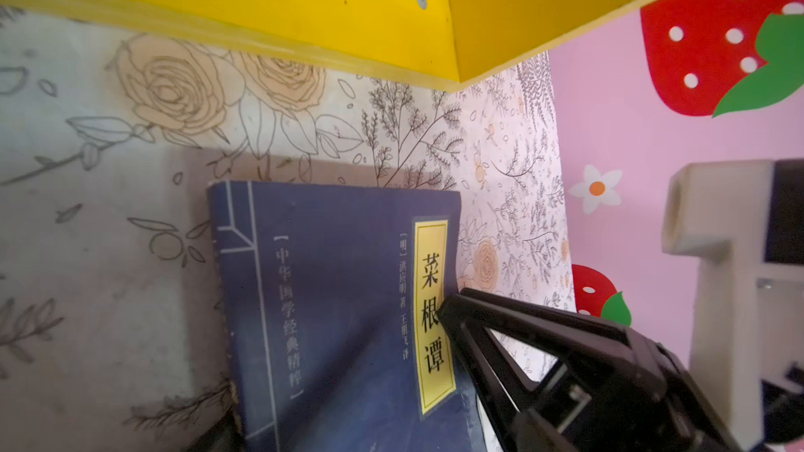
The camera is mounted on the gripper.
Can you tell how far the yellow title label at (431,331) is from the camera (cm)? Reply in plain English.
The distance from the camera to the yellow title label at (431,331) is 15.7 cm.

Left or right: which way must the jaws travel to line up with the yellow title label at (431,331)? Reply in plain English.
The yellow title label at (431,331) lies to the gripper's right.

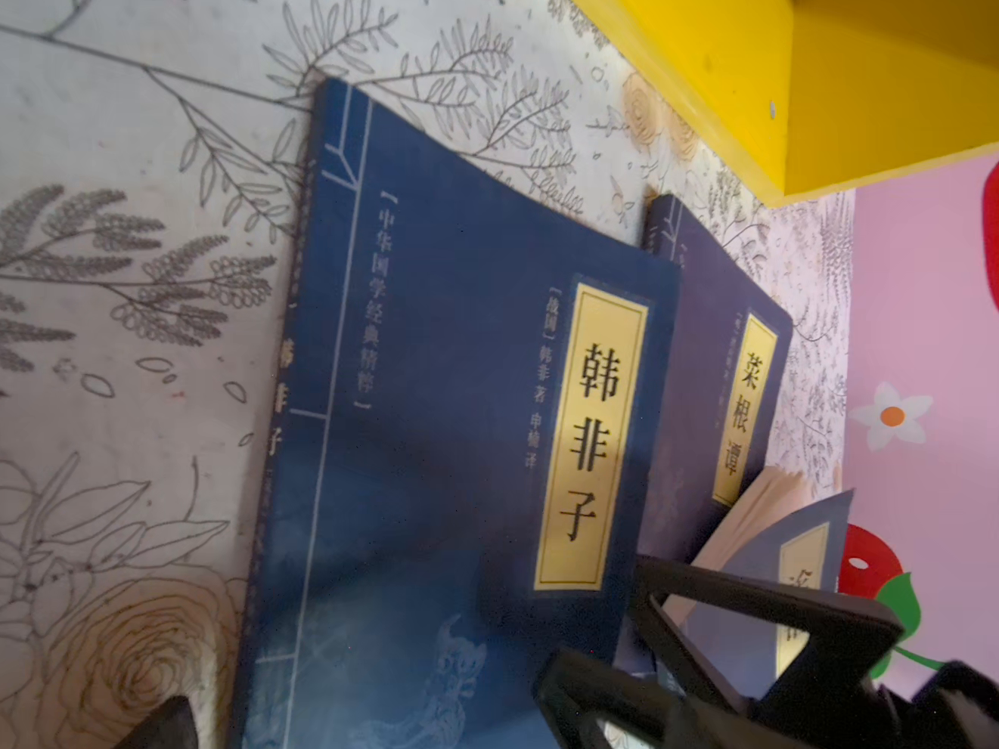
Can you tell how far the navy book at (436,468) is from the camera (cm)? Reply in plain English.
The distance from the camera to the navy book at (436,468) is 13.6 cm.

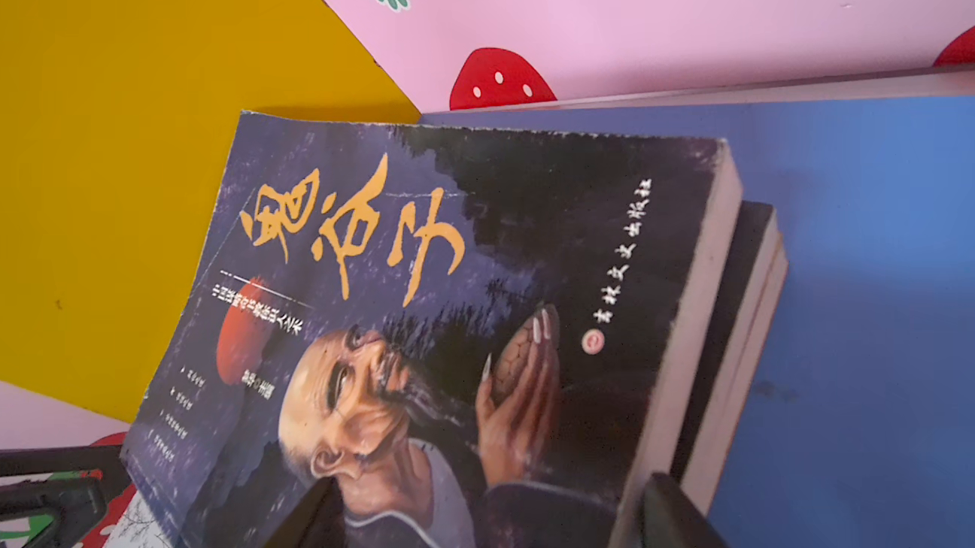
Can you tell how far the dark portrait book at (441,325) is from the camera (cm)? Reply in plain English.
The distance from the camera to the dark portrait book at (441,325) is 12.2 cm.

